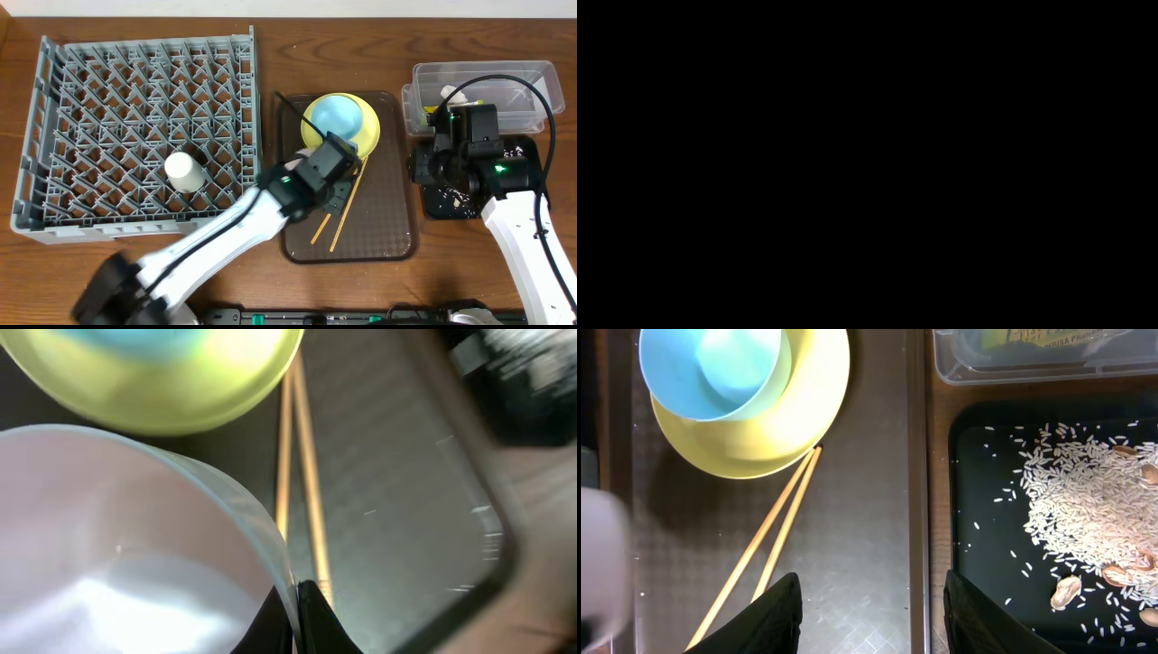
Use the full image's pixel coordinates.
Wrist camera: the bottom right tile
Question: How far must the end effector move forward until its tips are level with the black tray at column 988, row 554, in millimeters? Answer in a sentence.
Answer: Ignoring sideways offset, the black tray at column 988, row 554 is ahead of the fingertips along the gripper's axis by 116 mm.

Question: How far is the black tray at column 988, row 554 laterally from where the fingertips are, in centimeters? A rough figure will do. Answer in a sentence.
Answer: With respect to the gripper tips, the lateral displacement of the black tray at column 988, row 554 is 9 cm to the right.

